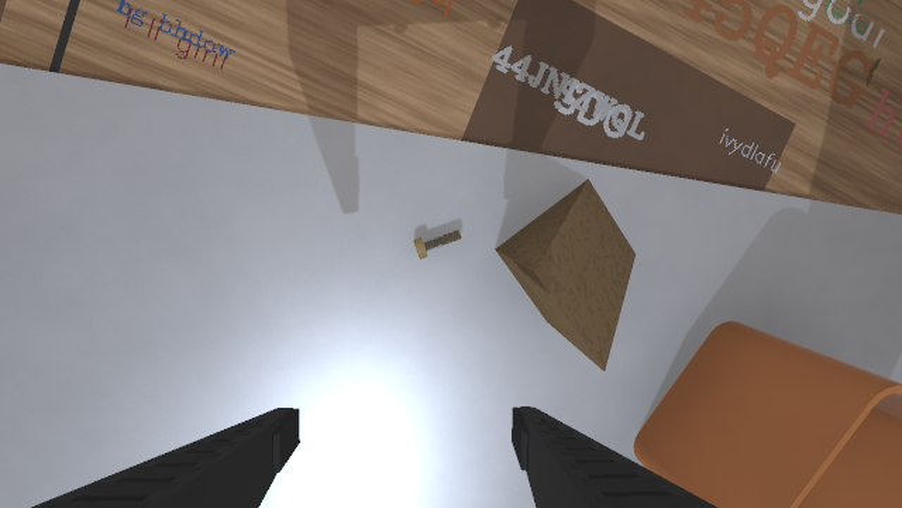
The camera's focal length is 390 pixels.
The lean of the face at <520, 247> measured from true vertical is 0°.
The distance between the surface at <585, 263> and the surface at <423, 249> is 68 millimeters.
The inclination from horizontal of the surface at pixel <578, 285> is 45°.
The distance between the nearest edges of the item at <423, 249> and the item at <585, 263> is 18 millimeters.
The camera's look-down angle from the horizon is 79°.
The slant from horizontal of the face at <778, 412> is 90°.
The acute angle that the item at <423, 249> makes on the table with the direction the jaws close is 19°.
